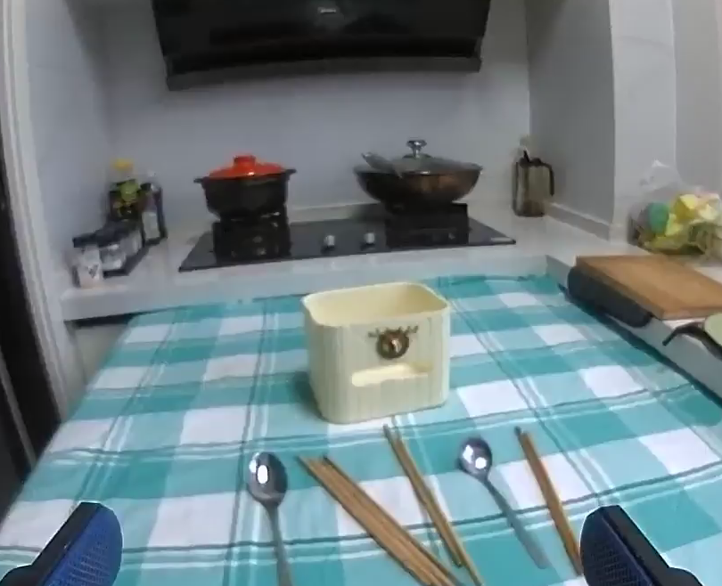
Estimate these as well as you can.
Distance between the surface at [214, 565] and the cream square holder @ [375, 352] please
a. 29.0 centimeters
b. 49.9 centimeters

a. 29.0 centimeters

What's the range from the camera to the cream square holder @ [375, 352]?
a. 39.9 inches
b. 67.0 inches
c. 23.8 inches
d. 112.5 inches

c. 23.8 inches

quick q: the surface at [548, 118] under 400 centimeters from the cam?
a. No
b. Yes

b. Yes

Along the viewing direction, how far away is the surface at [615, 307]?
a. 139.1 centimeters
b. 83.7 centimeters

b. 83.7 centimeters

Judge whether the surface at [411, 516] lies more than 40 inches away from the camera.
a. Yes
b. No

b. No

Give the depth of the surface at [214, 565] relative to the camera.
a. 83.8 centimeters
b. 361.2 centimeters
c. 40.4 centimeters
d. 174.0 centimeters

c. 40.4 centimeters

